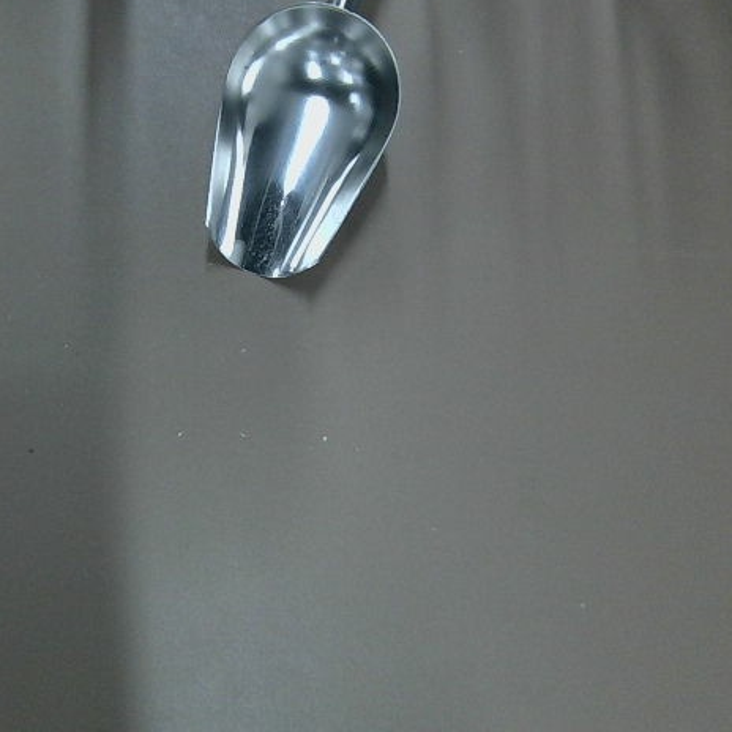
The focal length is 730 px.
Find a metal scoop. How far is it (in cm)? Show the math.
Pixel: (305, 141)
Edge pixels: (220, 110), (388, 138)
Size in pixels = sqrt((388 - 220)^2 + (138 - 110)^2) = 170 px
Real size: about 9.4 cm
Distance from the camera = focal length * real size / size in pixels = 730 * 9.4 / 170 = 40.4 cm
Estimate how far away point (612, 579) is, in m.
0.42
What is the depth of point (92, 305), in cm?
41.9
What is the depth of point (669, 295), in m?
0.44
